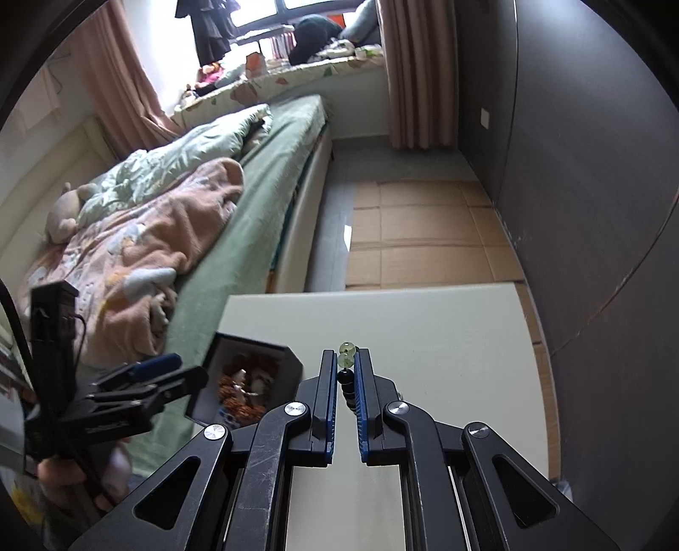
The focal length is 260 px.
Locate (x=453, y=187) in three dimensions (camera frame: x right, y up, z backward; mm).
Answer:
(552, 518, -1153)

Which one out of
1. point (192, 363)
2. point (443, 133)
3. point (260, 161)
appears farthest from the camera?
point (443, 133)

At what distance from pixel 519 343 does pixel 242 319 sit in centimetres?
37.5

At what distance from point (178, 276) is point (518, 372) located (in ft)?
1.90

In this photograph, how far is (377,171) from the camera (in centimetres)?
133.4

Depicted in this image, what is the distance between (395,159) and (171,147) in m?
1.21

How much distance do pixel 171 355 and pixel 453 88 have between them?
163.8cm

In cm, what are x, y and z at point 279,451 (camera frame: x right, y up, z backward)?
(-1.7, -4.4, -6.0)

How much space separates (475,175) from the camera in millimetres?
1194

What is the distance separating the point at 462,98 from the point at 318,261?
1271mm

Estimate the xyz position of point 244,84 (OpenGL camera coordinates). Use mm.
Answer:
(-614, 1284, -1148)

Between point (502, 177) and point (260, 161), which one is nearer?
point (260, 161)

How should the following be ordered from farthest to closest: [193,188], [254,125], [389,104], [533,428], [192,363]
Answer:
[389,104] > [254,125] > [193,188] > [192,363] > [533,428]

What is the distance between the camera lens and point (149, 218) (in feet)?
1.48

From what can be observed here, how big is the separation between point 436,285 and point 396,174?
0.76 m

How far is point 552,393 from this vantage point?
1.775 feet

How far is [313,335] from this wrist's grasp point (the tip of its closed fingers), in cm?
20.3

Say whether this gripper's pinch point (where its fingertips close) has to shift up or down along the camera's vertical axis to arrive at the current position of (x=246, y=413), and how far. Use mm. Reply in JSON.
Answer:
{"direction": "down", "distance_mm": 92}

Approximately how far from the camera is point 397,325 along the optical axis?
316 millimetres

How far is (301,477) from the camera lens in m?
0.23

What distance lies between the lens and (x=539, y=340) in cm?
64.7

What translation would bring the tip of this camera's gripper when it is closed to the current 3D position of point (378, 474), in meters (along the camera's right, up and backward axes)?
(0.035, -0.151, -0.088)

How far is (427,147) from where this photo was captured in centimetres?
133.3

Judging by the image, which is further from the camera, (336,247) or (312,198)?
(336,247)

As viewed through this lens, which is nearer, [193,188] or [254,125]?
[193,188]

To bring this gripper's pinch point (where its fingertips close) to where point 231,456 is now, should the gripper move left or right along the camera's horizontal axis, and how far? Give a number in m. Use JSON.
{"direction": "left", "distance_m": 0.034}

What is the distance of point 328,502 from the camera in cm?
20.5
